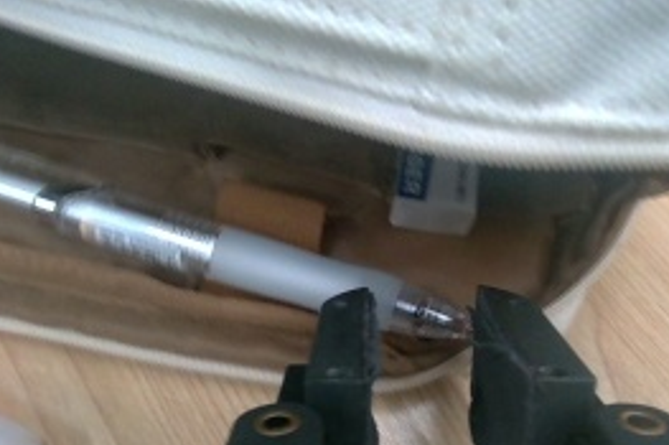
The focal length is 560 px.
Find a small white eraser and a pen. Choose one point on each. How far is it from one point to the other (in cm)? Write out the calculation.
Small white eraser: pixel (433, 204), depth ≈ 12.1 cm
Pen: pixel (194, 250), depth ≈ 11.9 cm
Offset in the image plane ≈ 5.3 cm
Depth offset = 12.1 - 11.9 = 0.2 cm
Straight-line distance = √(offset in the image plane² + depth offset²) = √(5.3² + 0.2²) = 5.3 cm
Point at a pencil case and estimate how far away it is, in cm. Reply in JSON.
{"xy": [227, 118], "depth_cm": 13.9}
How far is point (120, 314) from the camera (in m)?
0.12
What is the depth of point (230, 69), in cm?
7.1
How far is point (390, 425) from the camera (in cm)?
12.0
